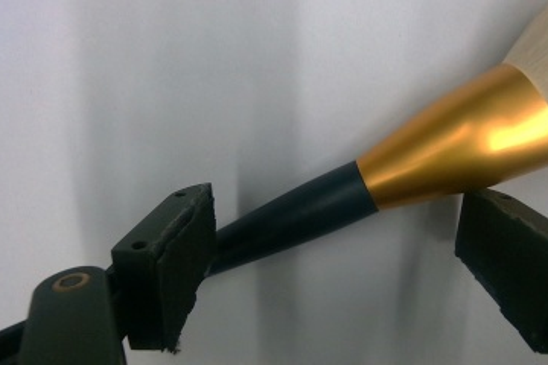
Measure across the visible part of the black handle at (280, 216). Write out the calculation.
True size ≈ 1.4 cm
Edges: (273, 199), (293, 245)
Size in pixels = √((293 − 273)² + (245 − 199)²) = 50 px
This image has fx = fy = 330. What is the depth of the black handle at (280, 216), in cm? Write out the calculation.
Distance = focal length × true size / size in pixels = 330 × 1.4 / 50 = 9.2 cm
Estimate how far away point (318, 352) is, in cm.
12.8
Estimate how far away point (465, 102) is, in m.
0.079
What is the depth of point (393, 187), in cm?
8.3
